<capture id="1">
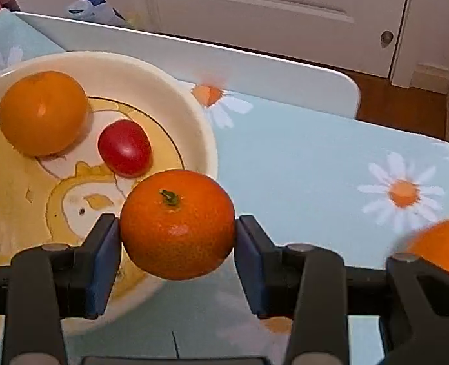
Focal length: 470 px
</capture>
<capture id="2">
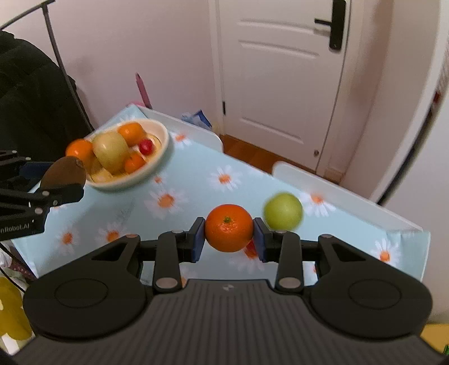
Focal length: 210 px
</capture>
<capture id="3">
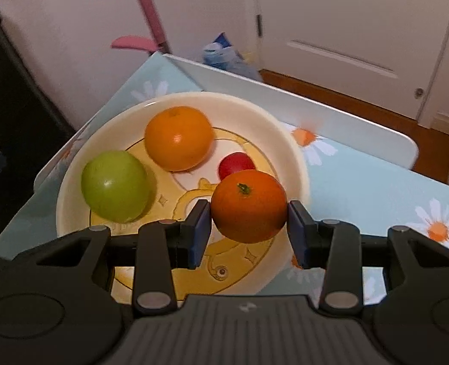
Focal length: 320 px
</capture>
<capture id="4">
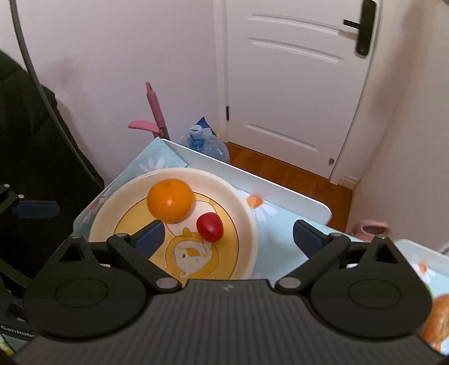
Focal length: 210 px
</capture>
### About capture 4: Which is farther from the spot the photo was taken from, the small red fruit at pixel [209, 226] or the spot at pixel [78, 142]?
spot at pixel [78, 142]

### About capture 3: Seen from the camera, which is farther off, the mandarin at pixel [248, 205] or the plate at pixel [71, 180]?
plate

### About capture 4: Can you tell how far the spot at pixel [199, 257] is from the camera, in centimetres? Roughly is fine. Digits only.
23

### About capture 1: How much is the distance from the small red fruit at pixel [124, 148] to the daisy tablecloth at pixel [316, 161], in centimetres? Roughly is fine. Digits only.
12

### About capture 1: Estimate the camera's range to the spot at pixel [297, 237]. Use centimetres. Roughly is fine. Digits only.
27

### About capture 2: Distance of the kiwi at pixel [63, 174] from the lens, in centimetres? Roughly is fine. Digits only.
16

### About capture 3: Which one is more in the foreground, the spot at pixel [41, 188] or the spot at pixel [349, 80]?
spot at pixel [41, 188]

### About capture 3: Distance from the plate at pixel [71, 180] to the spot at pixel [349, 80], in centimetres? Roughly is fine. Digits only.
125

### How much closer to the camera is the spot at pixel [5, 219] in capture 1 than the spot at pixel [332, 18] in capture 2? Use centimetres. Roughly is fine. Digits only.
41

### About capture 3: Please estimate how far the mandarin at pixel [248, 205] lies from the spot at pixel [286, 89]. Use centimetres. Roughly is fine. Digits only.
133

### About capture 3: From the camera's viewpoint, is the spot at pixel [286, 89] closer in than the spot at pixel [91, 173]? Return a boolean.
false

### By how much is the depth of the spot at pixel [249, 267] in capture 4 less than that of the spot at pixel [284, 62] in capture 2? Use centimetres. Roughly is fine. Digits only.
82

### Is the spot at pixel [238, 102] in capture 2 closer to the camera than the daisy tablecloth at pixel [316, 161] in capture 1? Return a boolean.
false

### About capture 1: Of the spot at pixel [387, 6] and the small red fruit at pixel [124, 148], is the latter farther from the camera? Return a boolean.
false

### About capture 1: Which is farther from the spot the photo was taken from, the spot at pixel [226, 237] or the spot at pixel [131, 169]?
spot at pixel [131, 169]

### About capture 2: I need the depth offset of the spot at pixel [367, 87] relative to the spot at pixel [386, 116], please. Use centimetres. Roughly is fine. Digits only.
40

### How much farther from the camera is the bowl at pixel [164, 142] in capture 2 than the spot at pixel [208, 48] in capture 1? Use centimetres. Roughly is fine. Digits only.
6

